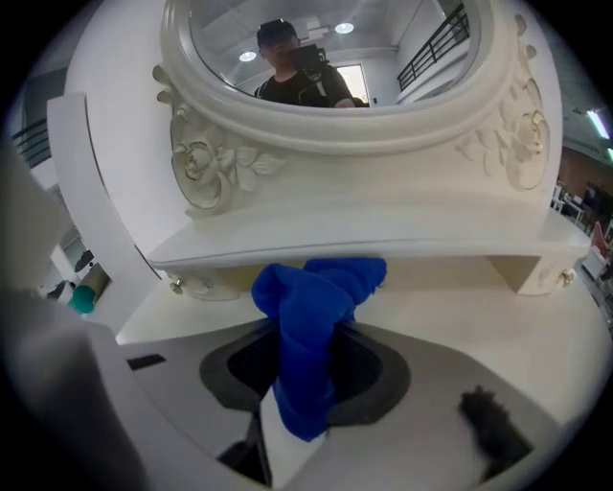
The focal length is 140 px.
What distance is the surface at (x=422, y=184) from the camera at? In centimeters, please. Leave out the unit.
14.3
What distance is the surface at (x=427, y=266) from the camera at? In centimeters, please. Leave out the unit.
16.1
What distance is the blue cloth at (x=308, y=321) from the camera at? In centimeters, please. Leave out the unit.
8.0
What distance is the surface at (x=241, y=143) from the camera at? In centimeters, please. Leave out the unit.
16.0
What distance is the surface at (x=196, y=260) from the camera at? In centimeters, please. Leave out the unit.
12.0
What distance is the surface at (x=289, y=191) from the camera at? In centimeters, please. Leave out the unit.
19.1
